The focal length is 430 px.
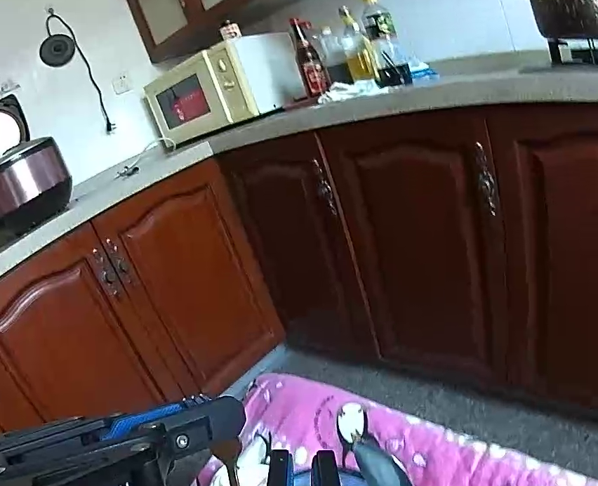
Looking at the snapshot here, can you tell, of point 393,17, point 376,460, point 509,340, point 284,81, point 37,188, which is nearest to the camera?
point 376,460

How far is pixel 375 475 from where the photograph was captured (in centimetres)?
17.5

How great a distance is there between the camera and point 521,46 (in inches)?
41.85

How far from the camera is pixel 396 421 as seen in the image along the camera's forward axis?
1.121ft

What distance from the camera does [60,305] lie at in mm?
946

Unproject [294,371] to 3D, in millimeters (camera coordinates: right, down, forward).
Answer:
(-15, 423, 1382)

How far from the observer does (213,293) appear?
1.266 m

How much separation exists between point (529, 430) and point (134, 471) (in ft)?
3.521

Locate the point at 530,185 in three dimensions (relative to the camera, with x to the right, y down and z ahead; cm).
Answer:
(42.5, -12.9, 72.7)

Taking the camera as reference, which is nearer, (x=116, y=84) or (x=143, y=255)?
(x=143, y=255)

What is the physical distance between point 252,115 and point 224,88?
5.56 inches

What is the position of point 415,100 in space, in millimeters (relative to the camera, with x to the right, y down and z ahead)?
(221, -285, 793)

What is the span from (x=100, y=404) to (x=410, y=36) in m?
1.433

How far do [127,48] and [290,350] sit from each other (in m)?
1.405

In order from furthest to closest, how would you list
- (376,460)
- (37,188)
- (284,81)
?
(284,81), (37,188), (376,460)

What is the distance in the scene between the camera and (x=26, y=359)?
2.861 feet

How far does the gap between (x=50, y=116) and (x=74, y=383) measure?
3.318 ft

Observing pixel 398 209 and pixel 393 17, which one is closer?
pixel 398 209

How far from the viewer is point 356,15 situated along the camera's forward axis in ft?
3.634

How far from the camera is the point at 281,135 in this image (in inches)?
41.98

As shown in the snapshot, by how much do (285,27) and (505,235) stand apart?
3.818ft

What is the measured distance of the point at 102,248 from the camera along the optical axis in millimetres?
1029

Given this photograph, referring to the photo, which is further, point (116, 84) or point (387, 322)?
point (116, 84)
